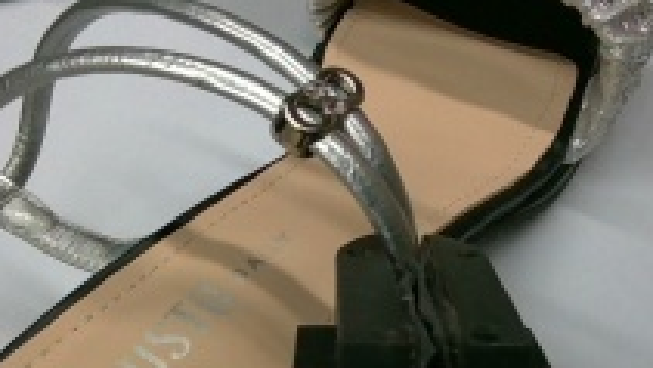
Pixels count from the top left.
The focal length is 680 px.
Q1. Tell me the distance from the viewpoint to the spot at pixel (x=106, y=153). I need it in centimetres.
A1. Around 21.3 centimetres.

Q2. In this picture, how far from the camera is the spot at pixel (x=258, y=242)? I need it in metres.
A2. Somewhere near 0.119 metres.

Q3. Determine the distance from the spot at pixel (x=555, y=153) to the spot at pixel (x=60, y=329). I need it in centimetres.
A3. It's about 12.1 centimetres.

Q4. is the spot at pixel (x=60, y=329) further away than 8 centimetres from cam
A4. Yep.

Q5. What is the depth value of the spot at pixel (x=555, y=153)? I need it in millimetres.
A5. Its depth is about 169 millimetres.

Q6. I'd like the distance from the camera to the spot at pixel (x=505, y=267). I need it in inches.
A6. Somewhere near 6.6 inches.

